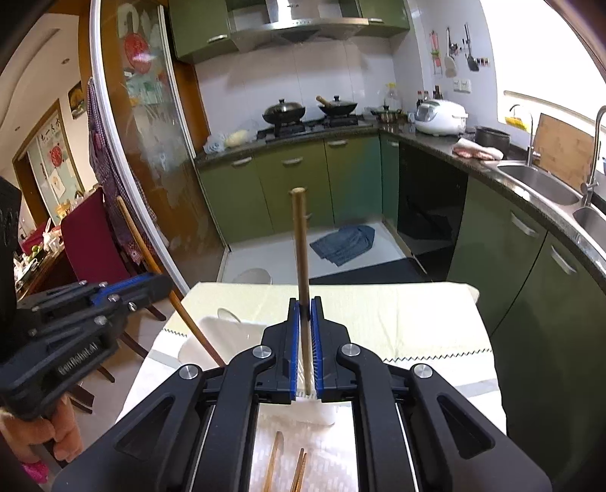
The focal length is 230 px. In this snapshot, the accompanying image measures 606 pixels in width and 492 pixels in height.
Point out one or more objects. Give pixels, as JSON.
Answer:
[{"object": "steel sink", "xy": [538, 184]}]

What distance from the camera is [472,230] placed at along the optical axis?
73.4cm

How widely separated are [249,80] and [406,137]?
1.36m

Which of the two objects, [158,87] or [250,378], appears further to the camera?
[158,87]

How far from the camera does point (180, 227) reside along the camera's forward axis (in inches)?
45.77

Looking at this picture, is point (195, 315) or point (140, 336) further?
point (140, 336)

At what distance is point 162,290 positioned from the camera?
143 mm

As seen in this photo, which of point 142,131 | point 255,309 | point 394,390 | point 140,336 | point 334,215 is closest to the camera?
point 394,390

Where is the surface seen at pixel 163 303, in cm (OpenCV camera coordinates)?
(-104.4, 40.7, 151.3)

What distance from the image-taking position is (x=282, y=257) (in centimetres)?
171.2

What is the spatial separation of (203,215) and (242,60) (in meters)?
1.34

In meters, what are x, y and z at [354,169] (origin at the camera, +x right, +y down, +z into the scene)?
(0.377, -0.563, 1.539)

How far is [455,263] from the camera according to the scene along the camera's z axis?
0.90m

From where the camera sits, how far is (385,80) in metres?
1.59

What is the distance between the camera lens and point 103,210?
87.4cm

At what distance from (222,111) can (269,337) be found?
2078mm

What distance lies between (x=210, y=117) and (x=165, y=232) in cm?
124.1

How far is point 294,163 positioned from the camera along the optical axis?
1.48 metres
